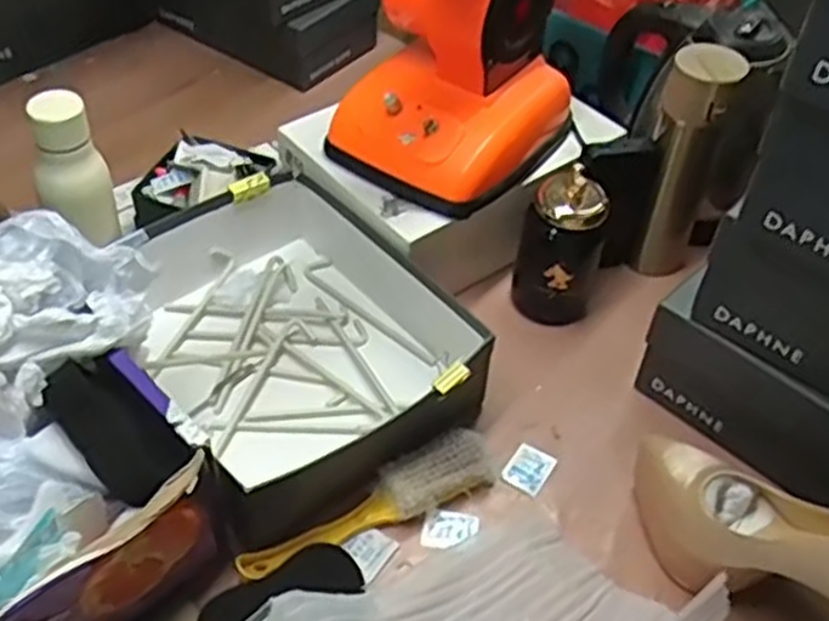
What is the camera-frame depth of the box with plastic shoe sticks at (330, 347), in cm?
82.6
